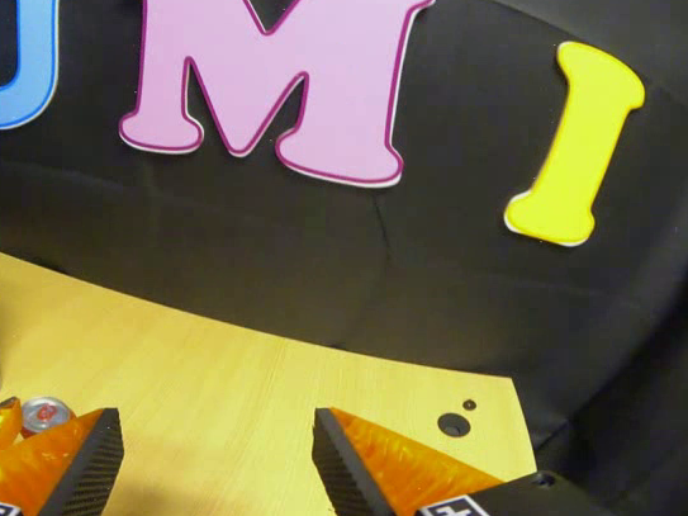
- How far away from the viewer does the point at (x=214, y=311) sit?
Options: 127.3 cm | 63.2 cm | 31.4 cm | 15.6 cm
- 63.2 cm
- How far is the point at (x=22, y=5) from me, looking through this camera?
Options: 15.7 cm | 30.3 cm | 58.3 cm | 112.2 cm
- 30.3 cm
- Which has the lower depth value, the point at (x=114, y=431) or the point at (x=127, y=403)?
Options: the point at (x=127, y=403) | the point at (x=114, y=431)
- the point at (x=114, y=431)
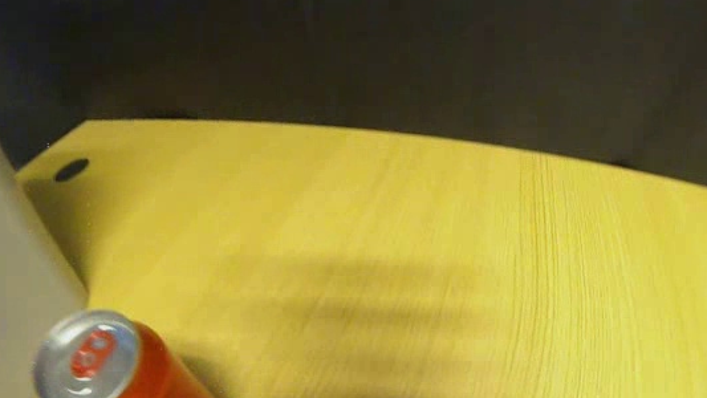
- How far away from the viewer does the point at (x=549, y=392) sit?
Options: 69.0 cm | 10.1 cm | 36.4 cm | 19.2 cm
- 19.2 cm
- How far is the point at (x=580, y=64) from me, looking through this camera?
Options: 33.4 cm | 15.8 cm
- 33.4 cm
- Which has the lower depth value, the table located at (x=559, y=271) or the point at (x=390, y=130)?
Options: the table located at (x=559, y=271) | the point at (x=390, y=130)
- the table located at (x=559, y=271)
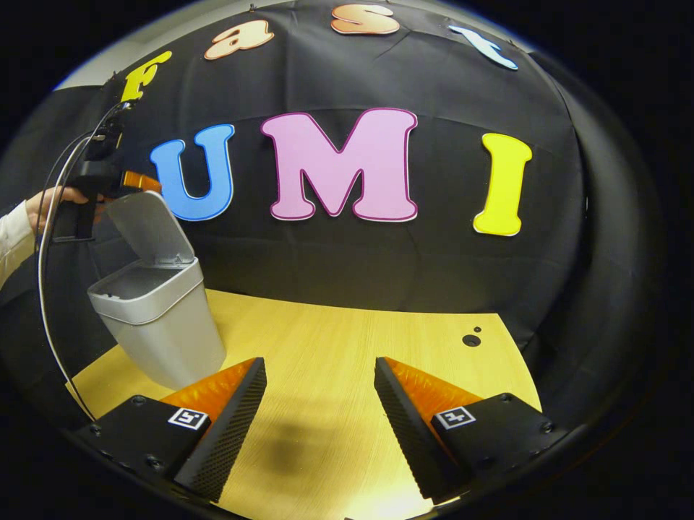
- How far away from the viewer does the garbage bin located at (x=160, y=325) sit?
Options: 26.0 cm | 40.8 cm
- 26.0 cm
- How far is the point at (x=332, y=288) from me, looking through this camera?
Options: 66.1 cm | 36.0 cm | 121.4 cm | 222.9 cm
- 66.1 cm
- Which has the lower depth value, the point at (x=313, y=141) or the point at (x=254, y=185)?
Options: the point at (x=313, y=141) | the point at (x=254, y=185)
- the point at (x=313, y=141)
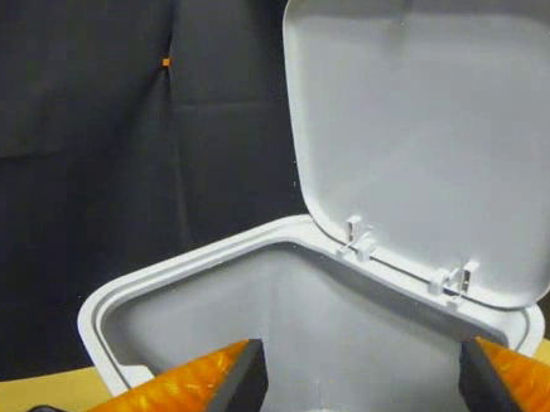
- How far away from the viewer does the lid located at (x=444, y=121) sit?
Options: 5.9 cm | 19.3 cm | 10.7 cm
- 19.3 cm
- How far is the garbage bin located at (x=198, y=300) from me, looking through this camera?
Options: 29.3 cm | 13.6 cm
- 29.3 cm
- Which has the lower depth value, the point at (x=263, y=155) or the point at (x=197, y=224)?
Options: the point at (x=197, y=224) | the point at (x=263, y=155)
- the point at (x=263, y=155)
